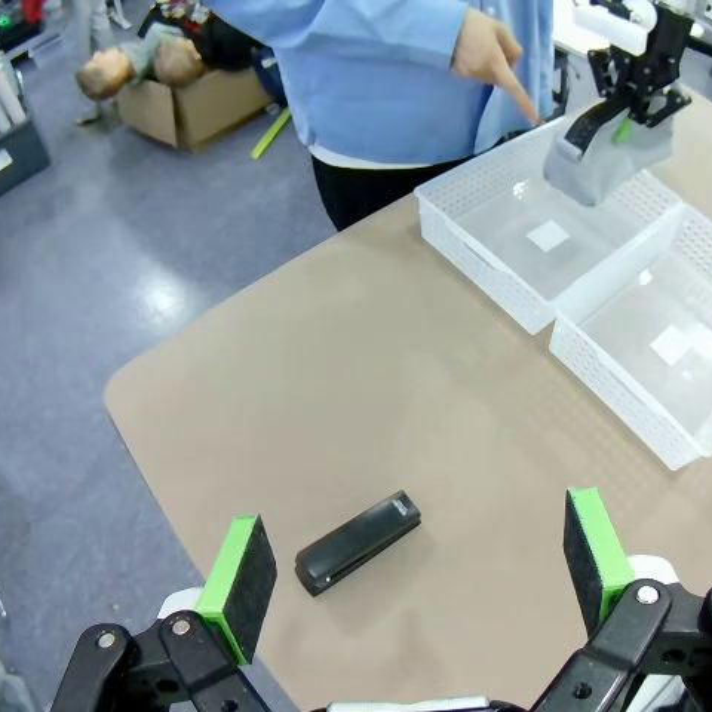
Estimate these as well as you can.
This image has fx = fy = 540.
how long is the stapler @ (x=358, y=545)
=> 11.7 cm
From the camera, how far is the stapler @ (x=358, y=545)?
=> 43.2 cm
